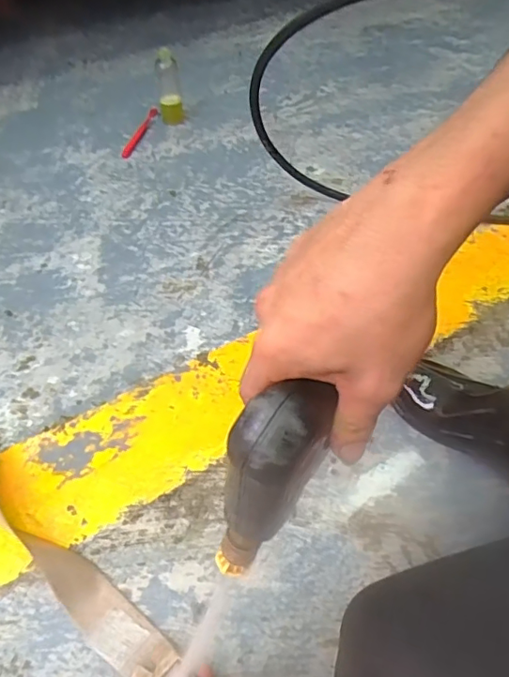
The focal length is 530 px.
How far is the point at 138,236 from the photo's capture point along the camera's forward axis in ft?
2.928

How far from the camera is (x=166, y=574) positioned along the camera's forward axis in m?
0.558

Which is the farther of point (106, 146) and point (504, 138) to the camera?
point (106, 146)

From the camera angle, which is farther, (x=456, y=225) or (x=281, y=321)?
(x=281, y=321)

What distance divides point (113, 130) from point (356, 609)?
1.013 m

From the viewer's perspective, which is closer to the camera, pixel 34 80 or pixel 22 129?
pixel 22 129

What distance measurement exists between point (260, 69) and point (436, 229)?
59.0 centimetres

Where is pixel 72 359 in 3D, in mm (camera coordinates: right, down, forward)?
(-251, 29, 734)

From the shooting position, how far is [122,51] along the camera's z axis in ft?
4.408

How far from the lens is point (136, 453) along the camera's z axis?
0.646 meters

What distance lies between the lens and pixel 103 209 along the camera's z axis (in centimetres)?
93.8

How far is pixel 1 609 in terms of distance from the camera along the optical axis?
21.08 inches

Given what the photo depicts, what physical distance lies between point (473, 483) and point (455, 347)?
20.7cm

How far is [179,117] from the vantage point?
1111mm

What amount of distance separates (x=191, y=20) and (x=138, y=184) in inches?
27.02

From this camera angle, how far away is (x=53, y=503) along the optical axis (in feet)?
1.980

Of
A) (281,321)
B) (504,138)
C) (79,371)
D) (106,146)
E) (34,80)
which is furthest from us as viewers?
(34,80)

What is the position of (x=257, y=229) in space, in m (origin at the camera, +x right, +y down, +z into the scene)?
(0.006, -0.188, 0.912)

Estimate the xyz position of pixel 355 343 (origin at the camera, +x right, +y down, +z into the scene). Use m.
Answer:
(0.044, 0.002, 0.234)

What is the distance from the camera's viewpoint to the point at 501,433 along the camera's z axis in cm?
59.5

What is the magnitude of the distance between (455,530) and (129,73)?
3.881 feet

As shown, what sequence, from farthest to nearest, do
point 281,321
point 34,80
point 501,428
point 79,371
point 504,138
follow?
1. point 34,80
2. point 79,371
3. point 501,428
4. point 281,321
5. point 504,138

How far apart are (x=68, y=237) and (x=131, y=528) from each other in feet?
1.697
